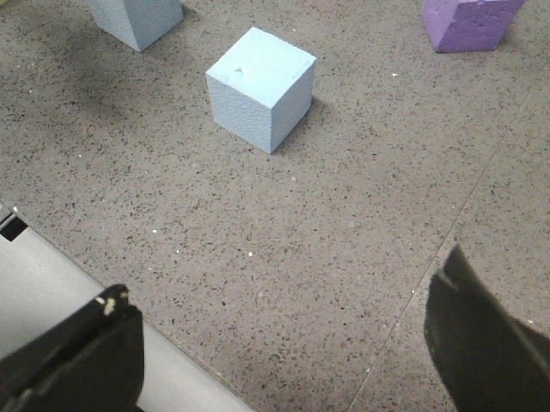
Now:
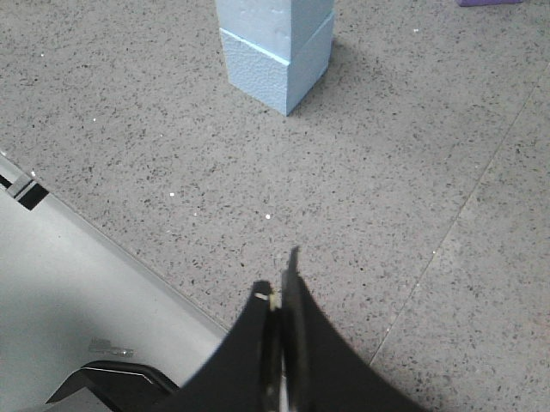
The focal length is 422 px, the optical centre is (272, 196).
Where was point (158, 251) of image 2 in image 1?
[139, 289]
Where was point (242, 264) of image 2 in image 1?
[224, 303]
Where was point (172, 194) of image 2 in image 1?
[155, 231]
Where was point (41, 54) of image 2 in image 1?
[29, 90]
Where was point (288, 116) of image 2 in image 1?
[271, 154]
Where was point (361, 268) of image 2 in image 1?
[342, 307]
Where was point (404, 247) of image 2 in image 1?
[384, 286]
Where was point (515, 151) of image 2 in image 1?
[489, 192]
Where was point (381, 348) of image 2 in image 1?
[361, 390]
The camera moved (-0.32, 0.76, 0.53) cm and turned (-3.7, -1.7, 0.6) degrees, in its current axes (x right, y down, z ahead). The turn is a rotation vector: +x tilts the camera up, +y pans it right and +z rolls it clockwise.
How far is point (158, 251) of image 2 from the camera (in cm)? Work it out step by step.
Same point in image 1: (139, 289)
Lens distortion: small
Without the rotation = (139, 289) rotated by (3.7, 1.7, -0.6) degrees = (155, 261)
Shift in y = 261 − 251 = 10 px
Pixels from centre = 261 − 196 = 65 px
Depth = (focal length × move down − pixels from centre × move ahead) ÷ shift = (422 × 0.76 − 65 × 0.53) ÷ 10 = (320.72 − 34.45) ÷ 10 = 286.27 ÷ 10 = 28.6 cm
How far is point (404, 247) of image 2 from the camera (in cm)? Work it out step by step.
Same point in image 1: (384, 286)
Lens distortion: small
Without the rotation = (384, 286) rotated by (3.7, 1.7, -0.6) degrees = (397, 257)
Shift in y = 257 − 247 = 10 px
Pixels from centre = 257 − 196 = 61 px
Depth = (focal length × move down − pixels from centre × move ahead) ÷ shift = (422 × 0.76 − 61 × 0.53) ÷ 10 = (320.72 − 32.33) ÷ 10 = 288.39 ÷ 10 = 28.8 cm
